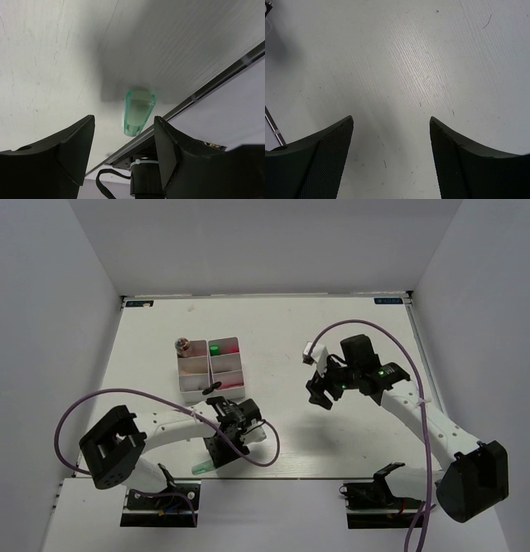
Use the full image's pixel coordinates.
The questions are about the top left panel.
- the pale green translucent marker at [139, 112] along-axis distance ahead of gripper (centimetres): 1.2
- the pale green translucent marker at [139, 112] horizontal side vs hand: right
